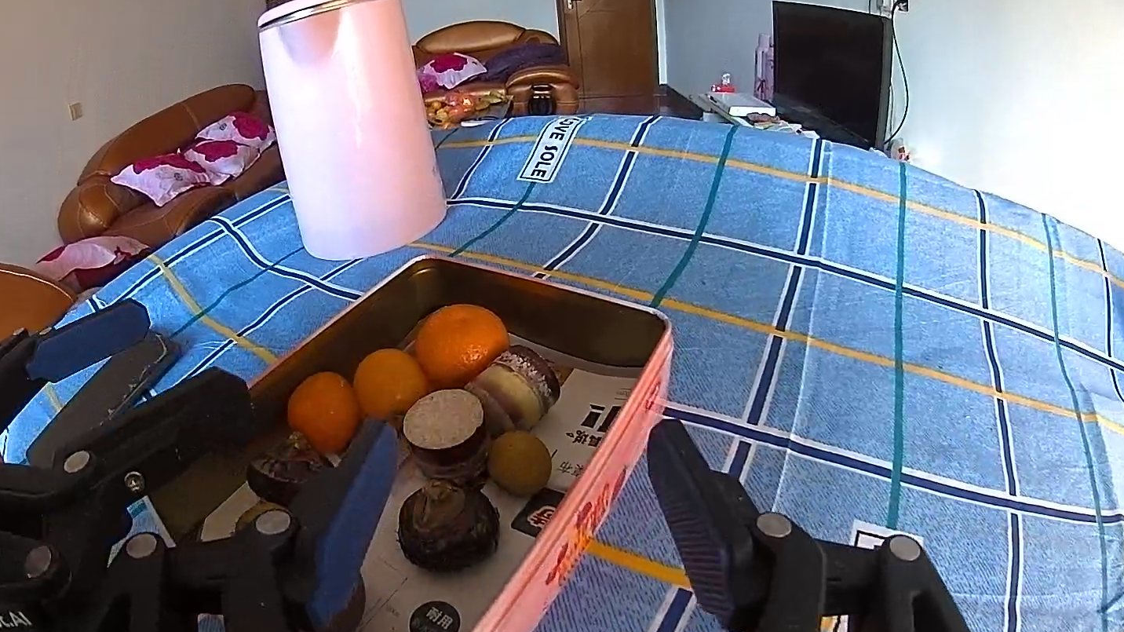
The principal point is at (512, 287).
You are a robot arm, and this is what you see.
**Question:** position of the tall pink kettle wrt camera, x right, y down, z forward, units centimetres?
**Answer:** -12.8, -14.7, 32.0

